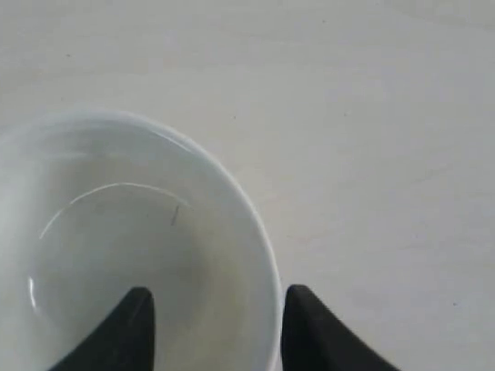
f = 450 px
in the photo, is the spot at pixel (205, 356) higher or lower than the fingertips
Lower.
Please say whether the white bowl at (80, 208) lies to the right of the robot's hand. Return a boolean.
False
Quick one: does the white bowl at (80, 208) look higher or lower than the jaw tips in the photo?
Higher.
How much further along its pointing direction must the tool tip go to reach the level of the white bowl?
0.085 metres.
